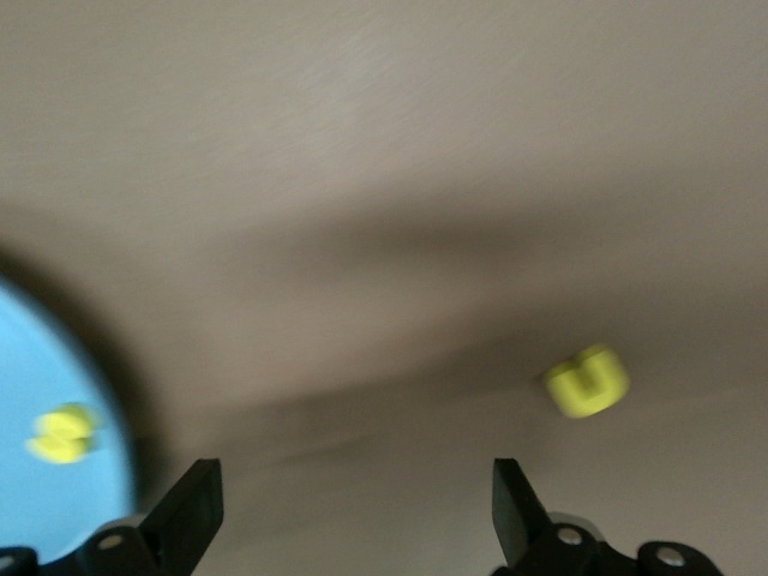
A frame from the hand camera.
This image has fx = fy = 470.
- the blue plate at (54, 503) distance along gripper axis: 1.5 inches
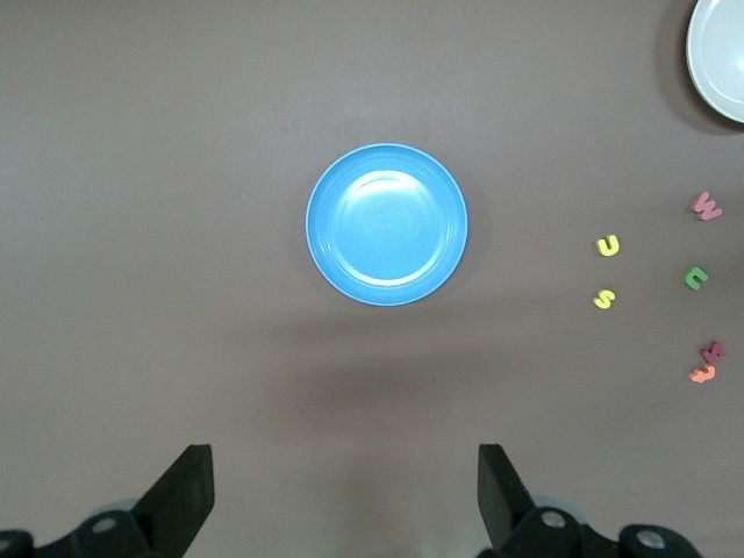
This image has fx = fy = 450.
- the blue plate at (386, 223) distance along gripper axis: 16.3 inches
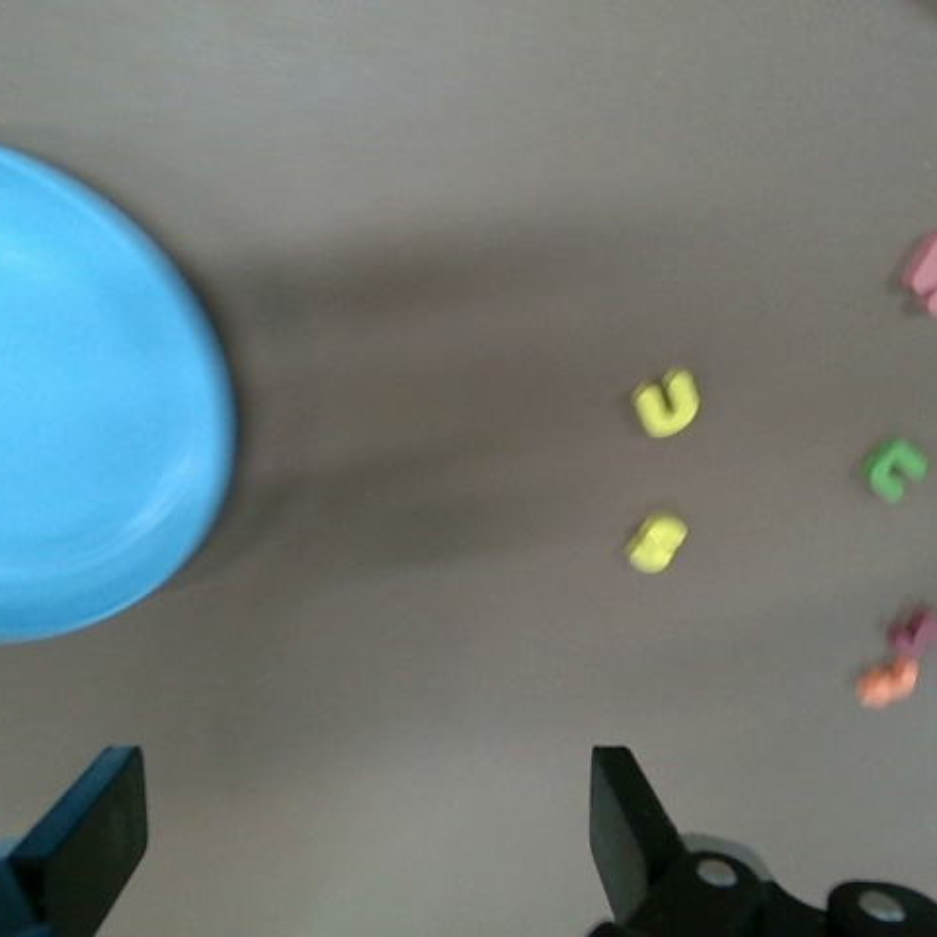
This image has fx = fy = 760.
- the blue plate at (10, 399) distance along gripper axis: 5.7 inches
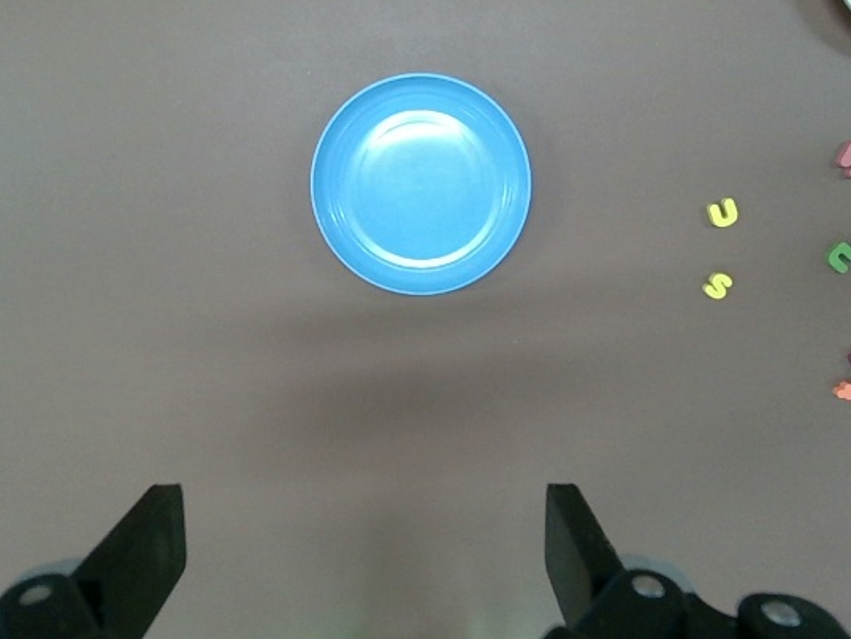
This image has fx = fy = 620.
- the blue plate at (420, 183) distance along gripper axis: 16.3 inches
